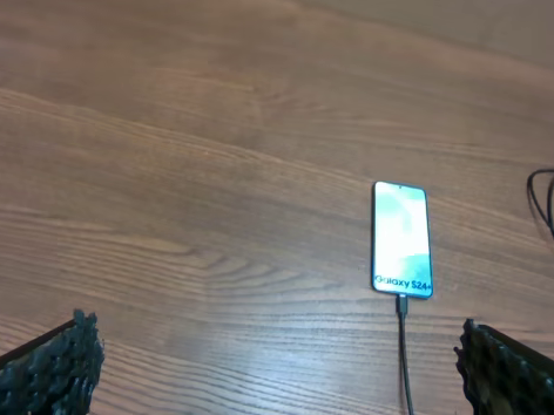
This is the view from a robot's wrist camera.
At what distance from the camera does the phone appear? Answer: 19.0 in
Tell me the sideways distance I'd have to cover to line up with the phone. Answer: 5.9 in right
